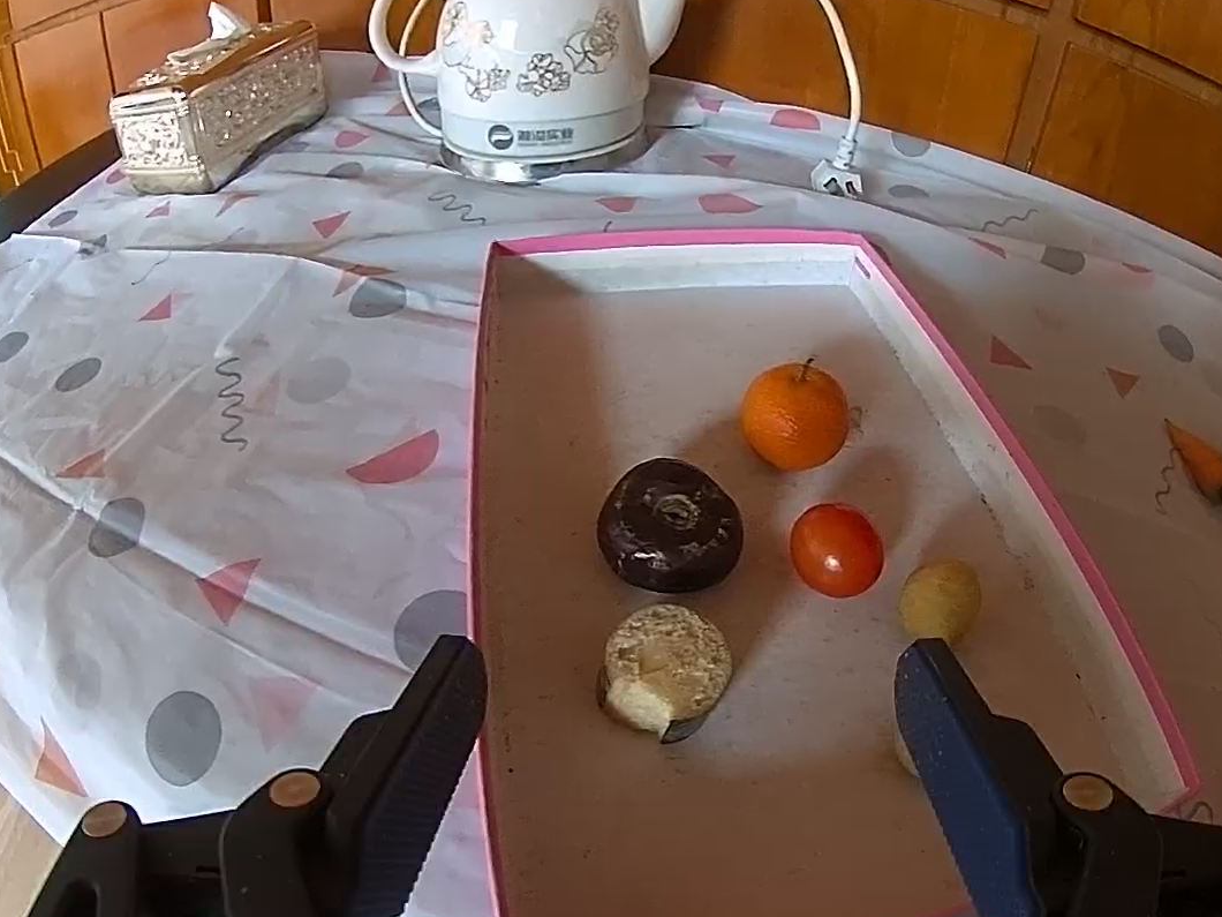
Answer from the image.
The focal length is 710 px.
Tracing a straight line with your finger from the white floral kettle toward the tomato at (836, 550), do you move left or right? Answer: right
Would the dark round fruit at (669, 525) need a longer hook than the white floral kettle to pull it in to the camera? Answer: no
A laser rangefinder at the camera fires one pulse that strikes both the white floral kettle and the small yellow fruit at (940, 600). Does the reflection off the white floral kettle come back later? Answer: yes
